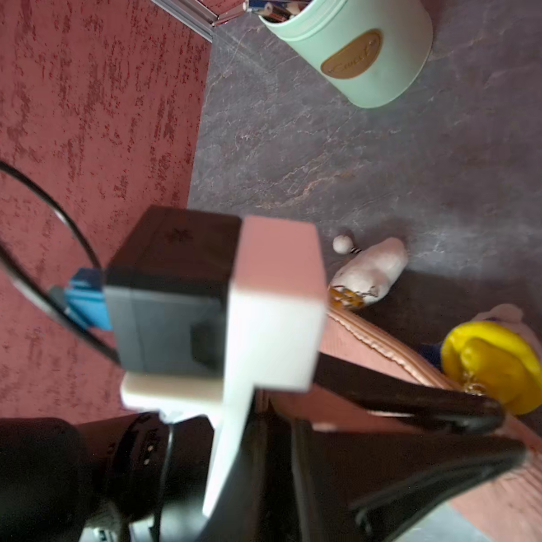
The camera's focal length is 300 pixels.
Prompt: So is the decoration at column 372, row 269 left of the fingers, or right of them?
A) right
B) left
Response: A

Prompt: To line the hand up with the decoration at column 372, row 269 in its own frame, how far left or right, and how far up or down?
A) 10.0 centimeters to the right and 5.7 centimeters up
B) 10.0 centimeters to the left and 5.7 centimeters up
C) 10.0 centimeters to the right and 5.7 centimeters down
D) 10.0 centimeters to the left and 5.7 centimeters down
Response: C

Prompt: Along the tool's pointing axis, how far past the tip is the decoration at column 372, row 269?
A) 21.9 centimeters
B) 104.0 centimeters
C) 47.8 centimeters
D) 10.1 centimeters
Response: A

